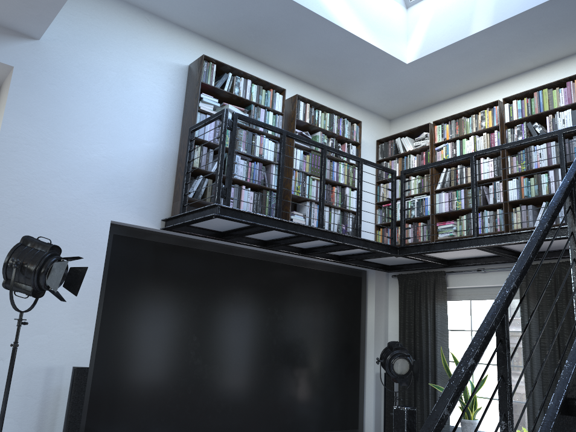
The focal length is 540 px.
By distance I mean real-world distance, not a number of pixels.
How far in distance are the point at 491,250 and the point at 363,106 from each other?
9.04 ft

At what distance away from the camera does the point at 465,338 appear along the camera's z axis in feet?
19.7

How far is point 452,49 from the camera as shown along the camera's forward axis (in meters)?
5.49

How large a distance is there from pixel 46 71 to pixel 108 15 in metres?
0.86

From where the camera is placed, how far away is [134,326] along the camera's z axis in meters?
4.79

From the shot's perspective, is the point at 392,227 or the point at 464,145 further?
the point at 464,145

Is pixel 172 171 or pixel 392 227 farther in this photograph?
pixel 392 227

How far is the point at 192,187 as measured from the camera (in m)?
4.93

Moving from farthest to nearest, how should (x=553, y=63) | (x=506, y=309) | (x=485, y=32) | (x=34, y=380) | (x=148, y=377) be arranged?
(x=553, y=63), (x=485, y=32), (x=148, y=377), (x=34, y=380), (x=506, y=309)

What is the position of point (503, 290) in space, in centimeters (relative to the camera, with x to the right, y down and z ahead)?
(68, 23, 169)

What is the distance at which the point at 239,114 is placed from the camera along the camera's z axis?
14.9 feet

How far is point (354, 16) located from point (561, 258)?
3153 mm

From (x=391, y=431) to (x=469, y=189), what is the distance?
2871 mm

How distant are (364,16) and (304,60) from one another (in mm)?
813

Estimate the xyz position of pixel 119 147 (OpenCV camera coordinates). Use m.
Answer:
(-1.51, -0.61, 4.80)

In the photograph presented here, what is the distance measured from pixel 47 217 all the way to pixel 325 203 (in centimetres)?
284

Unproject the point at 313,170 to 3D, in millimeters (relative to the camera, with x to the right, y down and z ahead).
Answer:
(276, -499, 5878)

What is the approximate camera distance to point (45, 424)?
413 centimetres

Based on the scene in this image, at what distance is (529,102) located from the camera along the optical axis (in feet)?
17.9

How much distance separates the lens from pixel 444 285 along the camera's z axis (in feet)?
19.9

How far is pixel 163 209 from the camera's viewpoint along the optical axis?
4.99 meters

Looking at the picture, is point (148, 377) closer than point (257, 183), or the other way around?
point (148, 377)

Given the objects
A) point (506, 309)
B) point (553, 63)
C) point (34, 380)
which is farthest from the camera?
point (553, 63)
